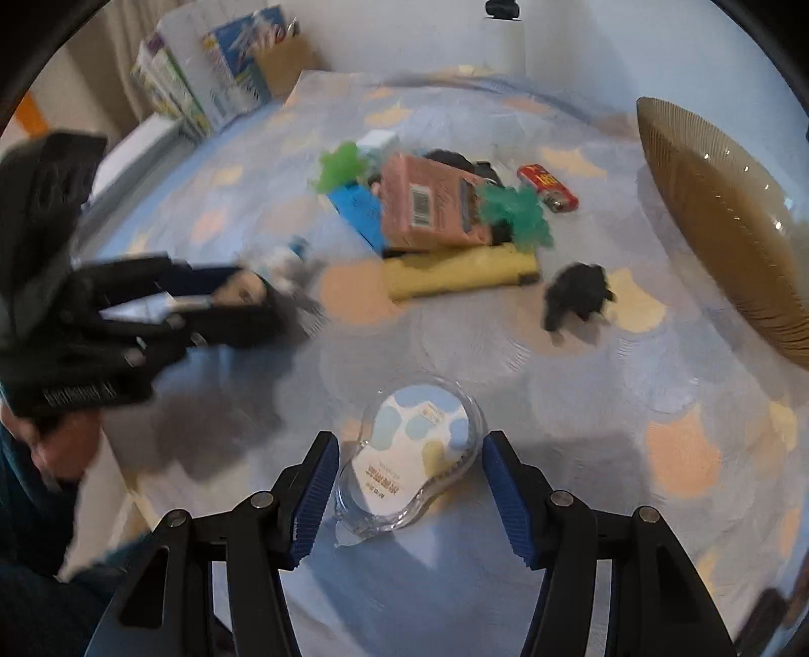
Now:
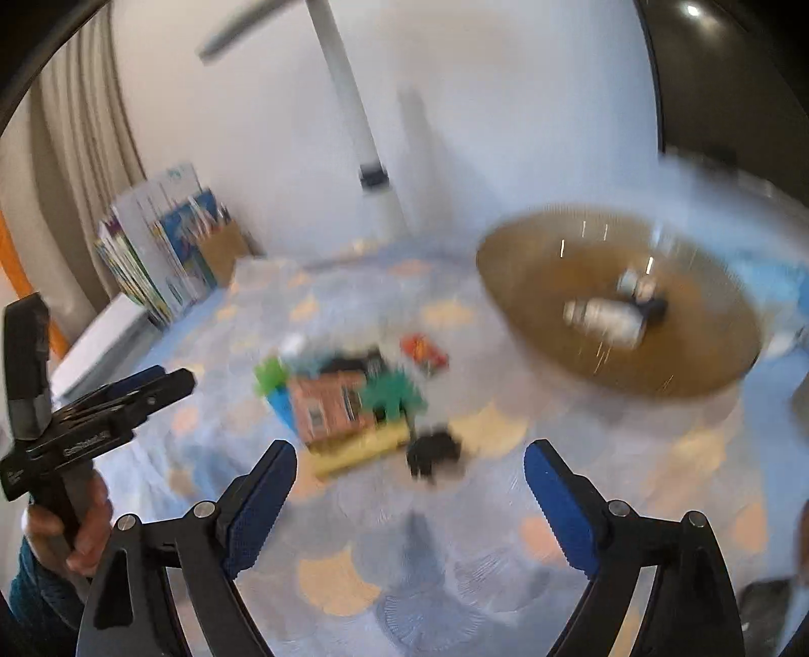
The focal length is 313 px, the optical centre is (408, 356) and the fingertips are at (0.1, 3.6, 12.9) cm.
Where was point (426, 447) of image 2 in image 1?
[586, 280]
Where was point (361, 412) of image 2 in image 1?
[478, 221]
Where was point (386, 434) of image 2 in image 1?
[505, 260]
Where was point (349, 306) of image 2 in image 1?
[451, 118]
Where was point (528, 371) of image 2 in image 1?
[664, 254]
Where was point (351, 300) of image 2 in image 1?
[454, 114]
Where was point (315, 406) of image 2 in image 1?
[422, 194]
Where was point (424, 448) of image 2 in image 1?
[584, 281]
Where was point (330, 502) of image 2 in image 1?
[408, 337]
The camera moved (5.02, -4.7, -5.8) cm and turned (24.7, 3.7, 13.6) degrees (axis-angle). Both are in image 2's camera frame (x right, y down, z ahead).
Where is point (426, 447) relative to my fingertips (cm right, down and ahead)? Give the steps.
Same point in image 1: (586, 280)
Lens distortion: too large to triangulate
Depth: about 17.7 cm
Right of the camera: about 1.1 cm
Down from the camera: about 5.3 cm
From the fingertips = (right, down, depth) - fingertips = (1.1, 5.3, 17.7) - (0.1, 3.6, 12.9) = (1.0, 1.7, 4.8) cm
Is that point where the fingertips would close? no
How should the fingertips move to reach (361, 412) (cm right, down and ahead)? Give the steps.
Same point in image 1: (478, 221)
Lens distortion: small
Without the rotation = (478, 221) rotated by (-24.7, -3.7, -13.6) degrees = (437, 354)
Shift in x = 437 - 361 = 76 px
Pixels from centre = 437 - 408 = 29 px
Depth = (focal length * move right - pixels from centre * move ahead) / shift = (313 * 5.02 - 29 * (-5.8)) / 76 = (1571.26 - (-168.2)) / 76 = 1739.46 / 76 = 22.9 cm
Right of the camera = (x - centre x) * depth / focal length = (361 - 408) * 22.9 / 313 = -3.4 cm
Down from the camera = (y - centre y) * depth / focal length = (412 - 356) * 22.9 / 313 = 4.1 cm
From the fingertips = (right, down, depth) - fingertips = (-3.4, 4.1, 22.9) - (0.1, 3.6, 12.9) = (-3.5, 0.5, 10.0) cm
Is that point where the fingertips would close? no
